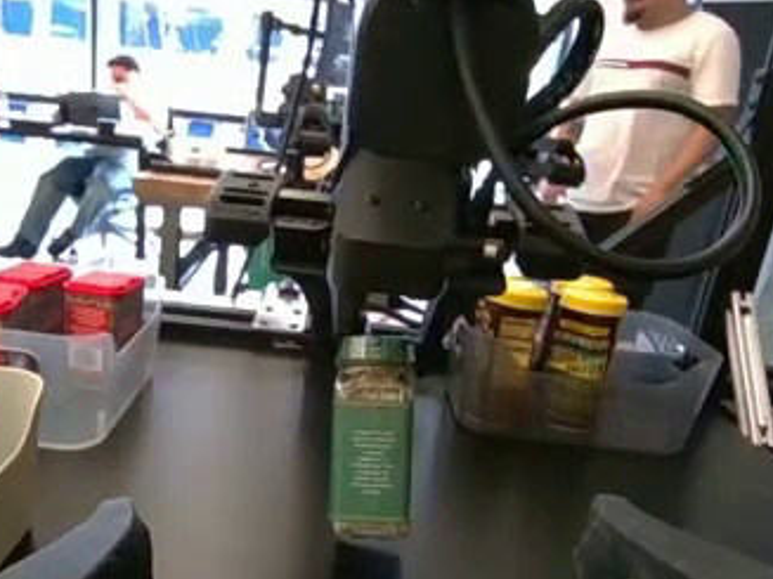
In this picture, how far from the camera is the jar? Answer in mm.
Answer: 386
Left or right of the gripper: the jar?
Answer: right
